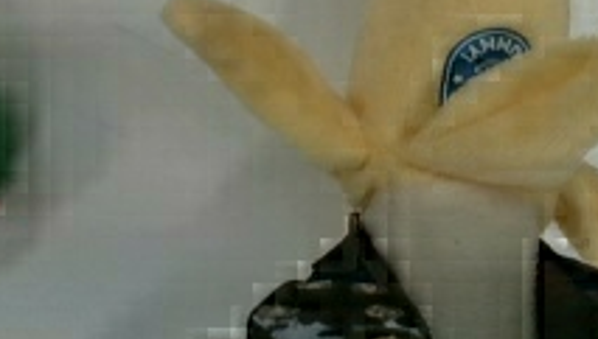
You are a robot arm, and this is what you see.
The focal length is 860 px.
range the banana at (456, 85) to the point at (161, 51) (centimeters): 7.2
the banana at (456, 85) depth (centimeters): 17.0
the point at (99, 91) distance from viewpoint (centimeters): 20.2
camera range gap the point at (161, 51) over the point at (537, 183) (centimeters): 3.8
